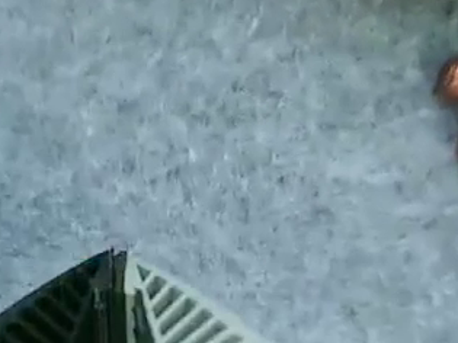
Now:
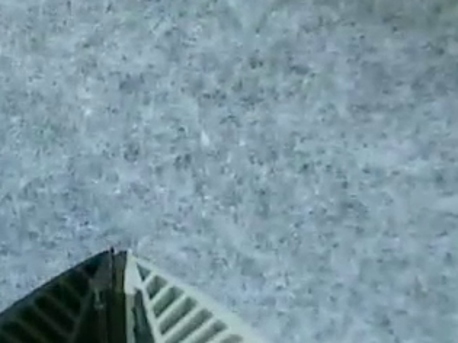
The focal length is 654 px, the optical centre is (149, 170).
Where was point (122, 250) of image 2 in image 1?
[122, 251]
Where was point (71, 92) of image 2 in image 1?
[75, 114]
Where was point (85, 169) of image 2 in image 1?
[87, 181]
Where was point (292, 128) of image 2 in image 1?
[270, 144]
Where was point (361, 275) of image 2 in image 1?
[331, 272]
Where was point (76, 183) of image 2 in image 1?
[80, 194]
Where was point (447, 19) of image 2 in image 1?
[404, 49]
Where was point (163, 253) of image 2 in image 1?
[156, 254]
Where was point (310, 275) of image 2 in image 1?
[286, 273]
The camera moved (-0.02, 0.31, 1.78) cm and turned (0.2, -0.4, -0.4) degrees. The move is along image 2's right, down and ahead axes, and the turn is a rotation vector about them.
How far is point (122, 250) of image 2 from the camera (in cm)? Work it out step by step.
In image 1: (122, 251)
Lens distortion: small
Without the rotation = (122, 251) rotated by (-0.2, 0.4, 0.4) degrees = (126, 253)
Shift in x = 126 − 122 = 4 px, too small to triangulate
Depth by eye ≈ 12.9 cm
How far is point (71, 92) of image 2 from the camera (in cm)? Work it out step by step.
In image 1: (75, 114)
Lens distortion: small
Without the rotation = (75, 114) rotated by (-0.2, 0.4, 0.4) degrees = (80, 116)
Shift in y = 116 − 92 = 24 px
Pixels from centre = 116 − 170 = -54 px
Depth = (focal length × move down − pixels from centre × move ahead) ÷ shift = (654 × 0.31 − (-54) × 1.78) ÷ 24 = (202.74 − (-96.12)) ÷ 24 = 298.86 ÷ 24 = 12.5 cm
